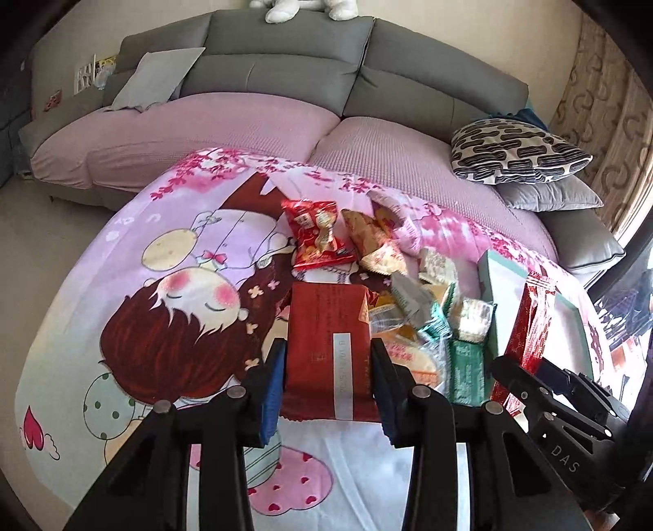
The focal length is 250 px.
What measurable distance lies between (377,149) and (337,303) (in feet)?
1.770

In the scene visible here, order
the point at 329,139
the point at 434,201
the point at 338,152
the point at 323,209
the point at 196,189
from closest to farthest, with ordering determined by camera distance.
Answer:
1. the point at 323,209
2. the point at 196,189
3. the point at 434,201
4. the point at 338,152
5. the point at 329,139

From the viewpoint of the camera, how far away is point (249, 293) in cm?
24.2

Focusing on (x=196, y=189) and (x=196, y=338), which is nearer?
(x=196, y=338)

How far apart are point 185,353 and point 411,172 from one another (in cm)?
52.5

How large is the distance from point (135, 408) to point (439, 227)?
0.465m

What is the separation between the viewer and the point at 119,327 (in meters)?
0.175

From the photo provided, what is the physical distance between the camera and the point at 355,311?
0.122m

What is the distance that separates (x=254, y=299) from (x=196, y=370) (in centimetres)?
9.1

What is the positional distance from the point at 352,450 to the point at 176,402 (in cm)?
14.8

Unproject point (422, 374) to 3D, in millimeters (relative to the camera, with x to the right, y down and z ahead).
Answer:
(75, 72, 174)

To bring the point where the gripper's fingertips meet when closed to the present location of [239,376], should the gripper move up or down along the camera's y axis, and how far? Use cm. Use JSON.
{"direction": "down", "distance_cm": 4.5}

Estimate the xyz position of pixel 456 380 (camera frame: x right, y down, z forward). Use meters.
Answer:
(0.123, 0.093, 0.199)

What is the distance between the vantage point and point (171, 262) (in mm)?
227

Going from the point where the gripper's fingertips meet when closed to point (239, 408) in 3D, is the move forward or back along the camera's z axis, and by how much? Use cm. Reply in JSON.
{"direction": "back", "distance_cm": 6.2}

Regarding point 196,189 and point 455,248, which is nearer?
point 196,189

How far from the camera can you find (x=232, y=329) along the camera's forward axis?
215 millimetres

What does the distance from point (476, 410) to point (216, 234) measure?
27.9cm

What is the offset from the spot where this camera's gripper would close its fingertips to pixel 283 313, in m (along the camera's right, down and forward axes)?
(-0.040, -0.004, 0.107)

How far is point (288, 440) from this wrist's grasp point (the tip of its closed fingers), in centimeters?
10.1

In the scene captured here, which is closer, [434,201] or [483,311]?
[483,311]

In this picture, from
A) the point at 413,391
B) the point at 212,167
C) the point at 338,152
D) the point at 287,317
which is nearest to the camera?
the point at 413,391

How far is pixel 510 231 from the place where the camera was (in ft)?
1.494

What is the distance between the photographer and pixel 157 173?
48.6 centimetres

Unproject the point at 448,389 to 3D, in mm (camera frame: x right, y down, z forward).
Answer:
(115, 101, 199)

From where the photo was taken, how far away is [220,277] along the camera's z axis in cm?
23.7

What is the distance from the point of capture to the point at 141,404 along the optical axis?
0.145 meters
